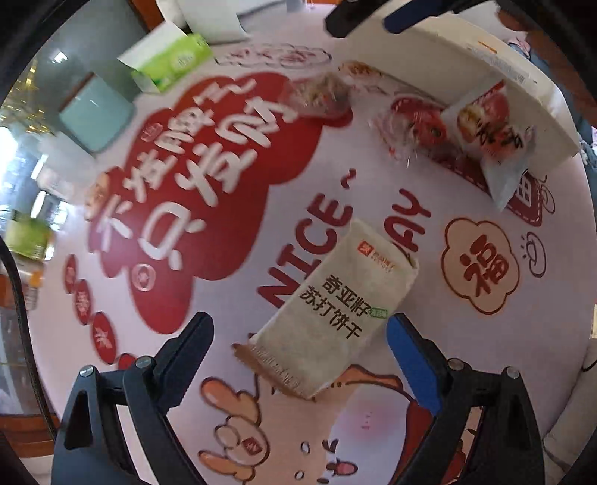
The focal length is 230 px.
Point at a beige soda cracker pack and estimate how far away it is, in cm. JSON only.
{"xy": [331, 309], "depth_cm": 13.7}
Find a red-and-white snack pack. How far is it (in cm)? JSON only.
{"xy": [414, 126], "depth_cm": 15.4}
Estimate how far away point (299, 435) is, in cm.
12.7
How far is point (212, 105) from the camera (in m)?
0.232
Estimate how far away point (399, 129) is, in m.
0.168
